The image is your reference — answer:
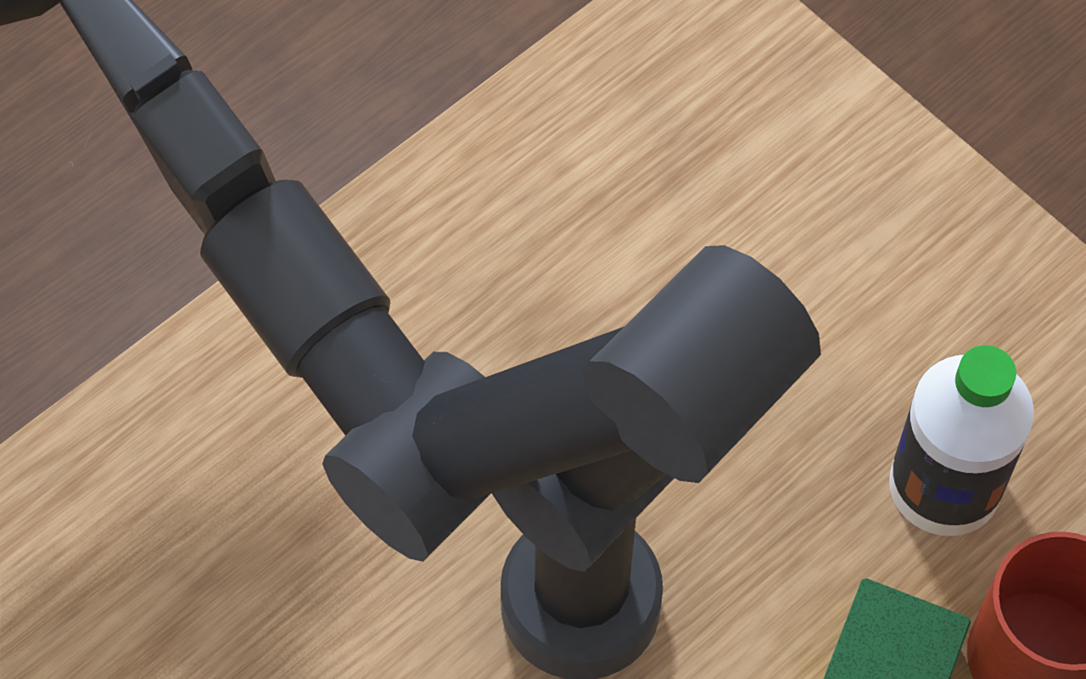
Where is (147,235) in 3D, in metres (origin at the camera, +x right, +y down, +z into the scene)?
(-0.374, -0.098, 2.274)

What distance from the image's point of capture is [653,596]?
130.7 cm

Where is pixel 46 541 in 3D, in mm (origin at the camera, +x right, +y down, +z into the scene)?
(-280, 114, 1357)

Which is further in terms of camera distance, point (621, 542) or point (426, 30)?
point (426, 30)

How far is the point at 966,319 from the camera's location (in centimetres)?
142.9

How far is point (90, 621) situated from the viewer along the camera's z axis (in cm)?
133.5

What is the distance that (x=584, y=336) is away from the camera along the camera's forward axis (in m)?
1.422

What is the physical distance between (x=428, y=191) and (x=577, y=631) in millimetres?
313

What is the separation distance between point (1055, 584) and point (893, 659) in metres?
0.109

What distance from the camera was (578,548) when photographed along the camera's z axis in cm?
115.5

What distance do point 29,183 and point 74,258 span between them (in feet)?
0.316

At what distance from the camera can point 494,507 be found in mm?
1369

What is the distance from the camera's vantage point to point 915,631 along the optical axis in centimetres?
129.4

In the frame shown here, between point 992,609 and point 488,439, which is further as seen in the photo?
point 992,609

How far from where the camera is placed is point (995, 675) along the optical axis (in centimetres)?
128.8

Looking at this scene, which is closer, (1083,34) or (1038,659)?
(1038,659)

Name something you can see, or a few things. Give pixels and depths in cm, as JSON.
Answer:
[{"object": "bottle", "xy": [961, 441], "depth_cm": 127.2}]

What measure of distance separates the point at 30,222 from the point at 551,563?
1173 mm
